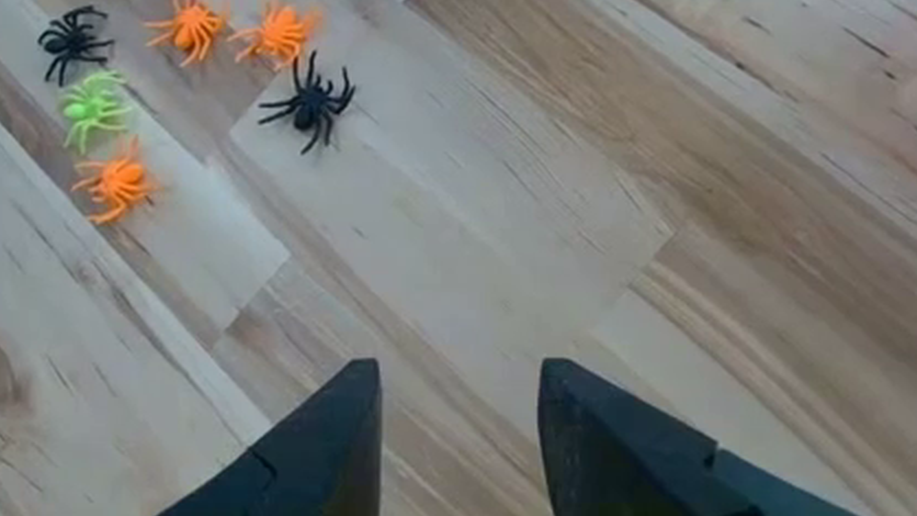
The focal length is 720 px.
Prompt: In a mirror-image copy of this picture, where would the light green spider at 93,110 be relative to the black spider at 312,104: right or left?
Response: right

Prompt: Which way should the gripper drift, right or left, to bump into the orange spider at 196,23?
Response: left

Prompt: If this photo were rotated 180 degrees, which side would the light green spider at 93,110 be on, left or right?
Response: right

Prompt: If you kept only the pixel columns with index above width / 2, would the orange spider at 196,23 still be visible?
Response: no

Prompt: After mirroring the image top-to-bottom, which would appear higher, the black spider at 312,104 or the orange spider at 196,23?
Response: the black spider

